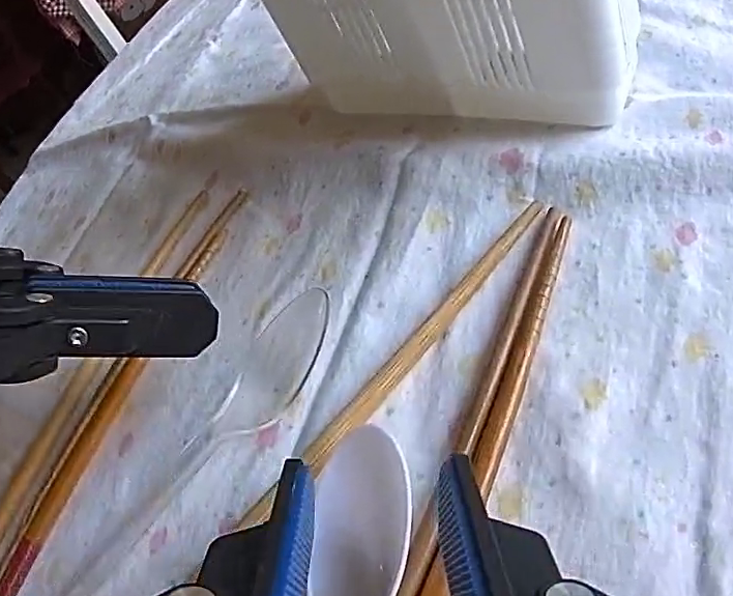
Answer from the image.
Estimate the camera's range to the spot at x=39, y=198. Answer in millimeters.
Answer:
The spot at x=39, y=198 sits about 365mm away.
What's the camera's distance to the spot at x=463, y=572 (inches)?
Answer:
Close to 3.4in.
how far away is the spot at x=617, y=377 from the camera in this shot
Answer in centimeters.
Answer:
Close to 15.9cm.
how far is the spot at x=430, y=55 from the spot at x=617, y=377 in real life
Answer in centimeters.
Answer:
Close to 13.3cm.
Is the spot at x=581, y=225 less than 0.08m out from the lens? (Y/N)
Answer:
N
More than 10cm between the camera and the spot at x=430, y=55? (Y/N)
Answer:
Y
